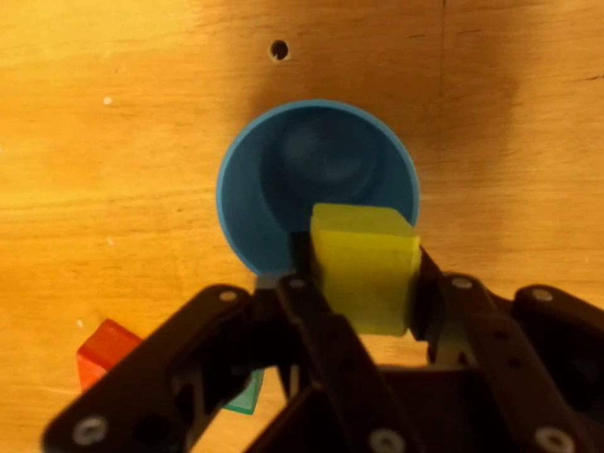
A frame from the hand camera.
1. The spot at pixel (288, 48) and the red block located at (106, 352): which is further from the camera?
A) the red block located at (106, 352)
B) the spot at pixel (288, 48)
A) the red block located at (106, 352)
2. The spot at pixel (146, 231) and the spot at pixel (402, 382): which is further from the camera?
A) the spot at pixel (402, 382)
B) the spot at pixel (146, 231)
B) the spot at pixel (146, 231)
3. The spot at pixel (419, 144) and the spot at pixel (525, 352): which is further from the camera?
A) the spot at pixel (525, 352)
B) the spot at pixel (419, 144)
B) the spot at pixel (419, 144)
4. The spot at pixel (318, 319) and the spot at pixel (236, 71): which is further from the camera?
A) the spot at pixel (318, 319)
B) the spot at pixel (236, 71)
B) the spot at pixel (236, 71)
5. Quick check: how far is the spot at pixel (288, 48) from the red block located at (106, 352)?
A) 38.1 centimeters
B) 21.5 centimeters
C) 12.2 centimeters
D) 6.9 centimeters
B) 21.5 centimeters
